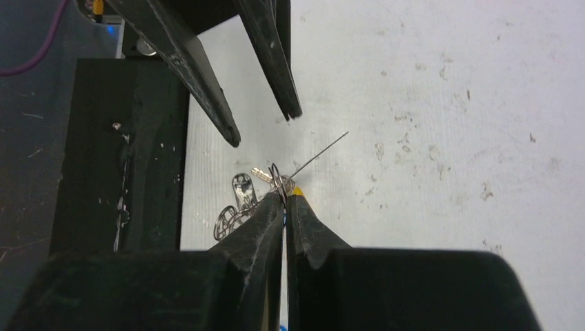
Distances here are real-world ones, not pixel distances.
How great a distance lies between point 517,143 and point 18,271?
58.2 centimetres

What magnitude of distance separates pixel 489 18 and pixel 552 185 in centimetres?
23.1

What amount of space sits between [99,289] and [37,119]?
424mm

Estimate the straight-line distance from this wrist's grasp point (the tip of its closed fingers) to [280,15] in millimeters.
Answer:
100

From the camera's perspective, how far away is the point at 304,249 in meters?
0.080

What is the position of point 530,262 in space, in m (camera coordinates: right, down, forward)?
(0.271, 0.110, 0.333)

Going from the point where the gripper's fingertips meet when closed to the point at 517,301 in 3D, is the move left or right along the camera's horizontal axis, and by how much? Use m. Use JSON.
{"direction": "right", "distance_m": 0.026}

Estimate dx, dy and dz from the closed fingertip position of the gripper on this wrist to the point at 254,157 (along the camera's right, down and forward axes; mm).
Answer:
(-39, -27, 198)

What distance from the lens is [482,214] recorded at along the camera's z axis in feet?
1.124

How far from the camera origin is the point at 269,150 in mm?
350

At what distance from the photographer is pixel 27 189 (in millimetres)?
329

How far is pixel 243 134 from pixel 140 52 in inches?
6.43

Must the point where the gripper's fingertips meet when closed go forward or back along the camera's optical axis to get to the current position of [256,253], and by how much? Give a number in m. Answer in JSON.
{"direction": "back", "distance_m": 0.073}

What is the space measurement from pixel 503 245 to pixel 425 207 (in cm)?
9.7

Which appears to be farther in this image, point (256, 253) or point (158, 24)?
point (158, 24)

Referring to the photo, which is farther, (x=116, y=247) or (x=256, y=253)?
(x=116, y=247)

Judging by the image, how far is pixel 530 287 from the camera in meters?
0.327

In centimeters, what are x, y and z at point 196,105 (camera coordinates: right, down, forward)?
(-11.3, -7.2, 35.8)

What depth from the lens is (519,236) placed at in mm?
339

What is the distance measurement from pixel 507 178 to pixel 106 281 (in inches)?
16.71

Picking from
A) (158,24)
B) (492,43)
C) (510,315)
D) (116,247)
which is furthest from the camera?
(492,43)

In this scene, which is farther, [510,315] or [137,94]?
[137,94]

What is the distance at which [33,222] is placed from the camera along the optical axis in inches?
12.68

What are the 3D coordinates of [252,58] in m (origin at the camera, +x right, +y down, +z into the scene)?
(-0.048, -0.132, 0.373)

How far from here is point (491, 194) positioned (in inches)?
13.69

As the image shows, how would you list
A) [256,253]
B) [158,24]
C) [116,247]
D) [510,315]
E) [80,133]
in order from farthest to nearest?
1. [80,133]
2. [116,247]
3. [158,24]
4. [256,253]
5. [510,315]

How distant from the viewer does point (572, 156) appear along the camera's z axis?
0.362 meters
